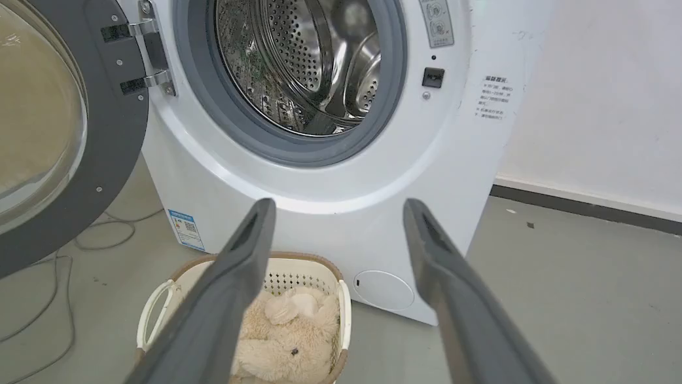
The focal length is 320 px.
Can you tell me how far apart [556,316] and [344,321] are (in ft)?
1.58

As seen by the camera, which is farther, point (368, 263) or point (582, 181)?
point (582, 181)

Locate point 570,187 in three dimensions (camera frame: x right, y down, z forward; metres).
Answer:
(0.622, -0.011, 0.866)

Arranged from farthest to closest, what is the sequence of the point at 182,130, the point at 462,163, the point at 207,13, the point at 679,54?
the point at 679,54 → the point at 182,130 → the point at 207,13 → the point at 462,163

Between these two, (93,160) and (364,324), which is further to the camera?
(364,324)

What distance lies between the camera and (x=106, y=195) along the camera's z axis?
0.47 metres

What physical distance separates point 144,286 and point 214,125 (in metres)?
0.42

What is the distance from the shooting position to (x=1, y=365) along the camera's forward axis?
0.54 m

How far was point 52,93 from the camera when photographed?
378 mm

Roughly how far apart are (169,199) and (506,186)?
0.88 meters

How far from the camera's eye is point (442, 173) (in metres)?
0.42

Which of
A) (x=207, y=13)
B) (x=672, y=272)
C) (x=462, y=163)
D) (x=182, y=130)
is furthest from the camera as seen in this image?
(x=672, y=272)

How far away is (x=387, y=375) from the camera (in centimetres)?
55.8

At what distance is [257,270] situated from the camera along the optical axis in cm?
8.4

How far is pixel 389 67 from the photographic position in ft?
1.24

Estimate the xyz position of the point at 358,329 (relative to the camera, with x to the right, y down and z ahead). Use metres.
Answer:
(0.035, 0.268, 0.623)

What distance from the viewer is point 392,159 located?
1.472ft

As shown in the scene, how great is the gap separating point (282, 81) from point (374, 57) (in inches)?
9.82

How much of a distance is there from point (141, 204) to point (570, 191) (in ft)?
3.98

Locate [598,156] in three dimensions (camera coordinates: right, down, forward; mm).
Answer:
(649, -88, 799)

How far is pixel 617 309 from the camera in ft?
2.20

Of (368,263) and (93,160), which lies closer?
(93,160)

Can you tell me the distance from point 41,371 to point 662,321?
1217mm
